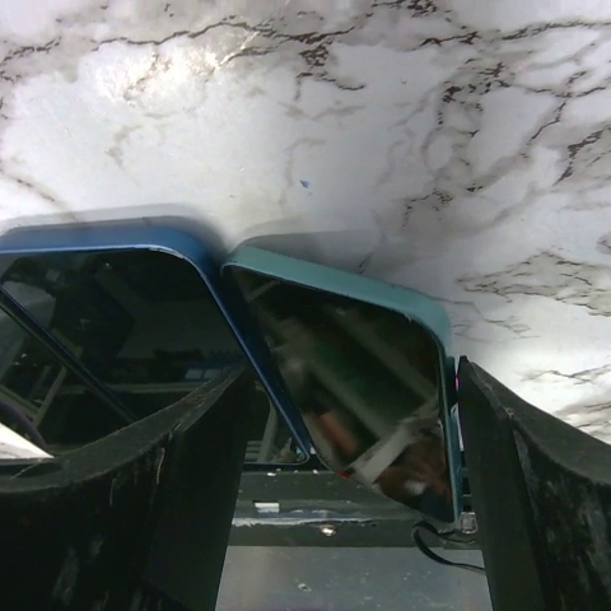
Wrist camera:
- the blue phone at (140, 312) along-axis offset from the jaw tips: 2.1 cm
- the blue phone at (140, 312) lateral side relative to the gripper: left
